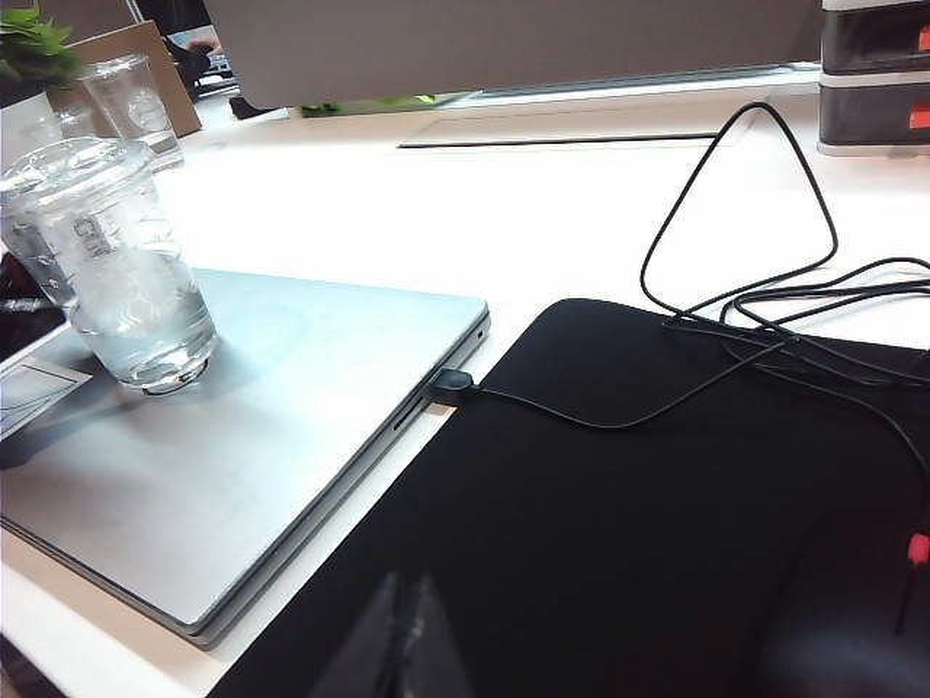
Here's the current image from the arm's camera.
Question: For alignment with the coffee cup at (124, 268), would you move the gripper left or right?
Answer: left

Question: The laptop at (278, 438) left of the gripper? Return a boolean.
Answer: True

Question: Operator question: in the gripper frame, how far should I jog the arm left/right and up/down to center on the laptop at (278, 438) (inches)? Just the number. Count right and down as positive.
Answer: -3.6, 5.0

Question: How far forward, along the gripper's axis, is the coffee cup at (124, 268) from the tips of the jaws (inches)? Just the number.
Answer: 10.3

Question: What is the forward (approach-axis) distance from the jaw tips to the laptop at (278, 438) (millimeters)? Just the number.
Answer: 190

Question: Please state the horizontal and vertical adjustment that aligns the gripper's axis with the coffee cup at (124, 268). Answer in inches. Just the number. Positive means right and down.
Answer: -7.3, 2.7

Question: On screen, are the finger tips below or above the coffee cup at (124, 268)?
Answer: Below

